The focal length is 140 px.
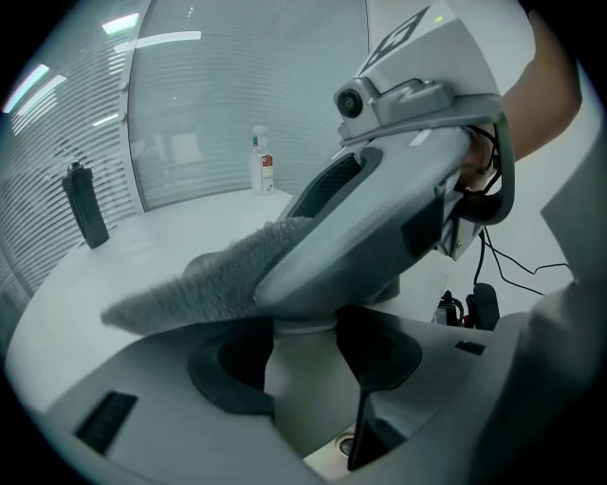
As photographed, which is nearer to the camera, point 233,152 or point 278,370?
point 278,370

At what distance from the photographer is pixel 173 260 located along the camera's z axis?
156mm

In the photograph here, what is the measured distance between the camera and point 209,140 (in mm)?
383

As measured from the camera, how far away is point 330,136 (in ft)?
2.123

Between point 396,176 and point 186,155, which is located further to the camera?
point 186,155

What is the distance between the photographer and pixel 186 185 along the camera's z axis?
410mm

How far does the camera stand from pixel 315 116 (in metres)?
0.546

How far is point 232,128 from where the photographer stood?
0.406m

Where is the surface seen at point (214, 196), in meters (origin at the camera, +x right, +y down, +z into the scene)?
(-0.320, -0.160, 0.444)

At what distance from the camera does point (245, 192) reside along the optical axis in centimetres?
48.6

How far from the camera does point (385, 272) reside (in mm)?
51

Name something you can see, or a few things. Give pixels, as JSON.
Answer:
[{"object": "clear pump bottle", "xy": [262, 160]}, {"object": "cloth", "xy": [209, 279]}]

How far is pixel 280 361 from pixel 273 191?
46.8 centimetres

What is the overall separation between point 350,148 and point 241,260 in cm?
11.4

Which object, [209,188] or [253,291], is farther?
[209,188]

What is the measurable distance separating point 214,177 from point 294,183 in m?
0.360

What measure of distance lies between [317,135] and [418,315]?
77.5 centimetres

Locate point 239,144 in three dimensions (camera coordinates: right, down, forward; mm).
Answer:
(-249, -369, 451)
